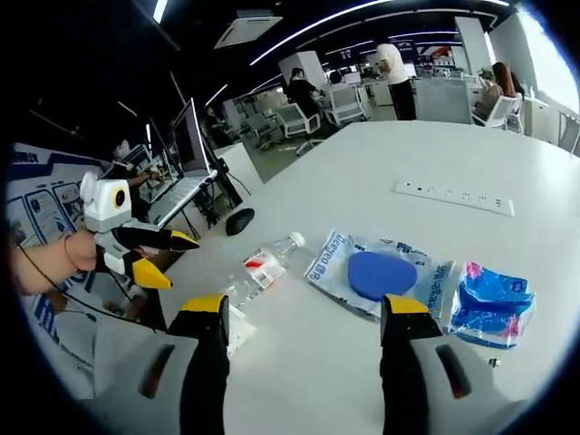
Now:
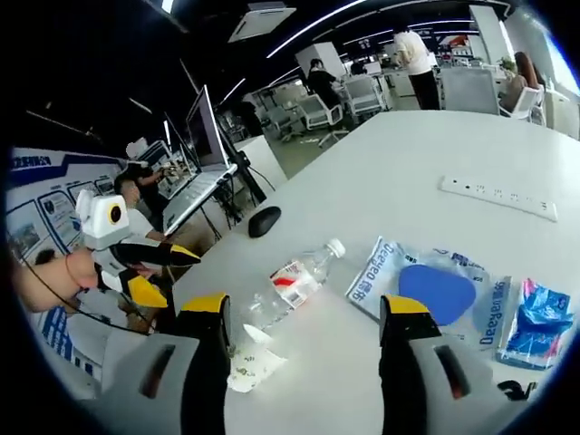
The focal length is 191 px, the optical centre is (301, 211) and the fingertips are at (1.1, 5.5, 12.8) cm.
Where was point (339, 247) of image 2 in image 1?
[299, 239]
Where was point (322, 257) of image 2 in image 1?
[285, 247]
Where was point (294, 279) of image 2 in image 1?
[262, 262]
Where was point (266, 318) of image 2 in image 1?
[240, 297]
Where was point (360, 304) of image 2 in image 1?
[316, 283]
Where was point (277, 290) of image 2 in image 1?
[249, 272]
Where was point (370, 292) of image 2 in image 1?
[324, 274]
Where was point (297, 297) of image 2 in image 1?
[265, 278]
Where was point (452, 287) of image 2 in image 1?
[395, 270]
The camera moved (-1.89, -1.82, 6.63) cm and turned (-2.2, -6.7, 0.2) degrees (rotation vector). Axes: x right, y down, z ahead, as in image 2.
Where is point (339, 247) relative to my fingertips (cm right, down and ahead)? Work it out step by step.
Same point in image 1: (299, 239)
Lens distortion: small
Corrected for the turn = (299, 239) rotated by (2.2, 6.7, -0.2) degrees = (321, 232)
Parallax in x = 321 − 339 = -18 px
Pixels from centre = 321 − 301 = 20 px
Depth = (focal length × move right − pixels from centre × move ahead) ÷ parallax = (191 × (-1.89) − 20 × 6.63) ÷ (-18) = (-360.99 − 132.6) ÷ (-18) = -493.59 ÷ (-18) = 27.4 cm
Right of the camera ≈ 5.6 cm
Down from the camera ≈ 5.3 cm
From the fingertips = (right, down, depth) − fingertips = (5.6, 5.3, 27.4) − (1.1, 5.5, 12.8) = (4.5, -0.2, 14.6) cm
Between the fingers? no
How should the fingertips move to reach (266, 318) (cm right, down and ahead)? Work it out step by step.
Same point in image 1: (240, 297)
Lens distortion: too large to triangulate
Depth by eye ≈ 25.3 cm
Right of the camera ≈ -5.2 cm
Down from the camera ≈ 16.2 cm
From the fingertips = (right, down, depth) − fingertips = (-5.2, 16.2, 25.3) − (1.1, 5.5, 12.8) = (-6.3, 10.7, 12.5) cm
Between the fingers? no
